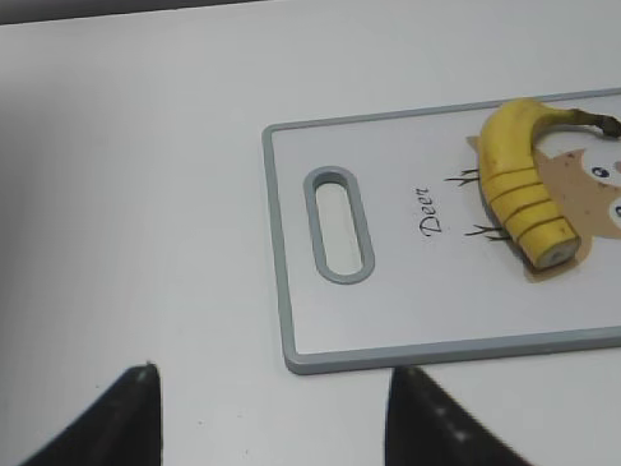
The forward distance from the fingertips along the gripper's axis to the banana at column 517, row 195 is thirty centimetres.
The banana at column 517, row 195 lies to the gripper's right.
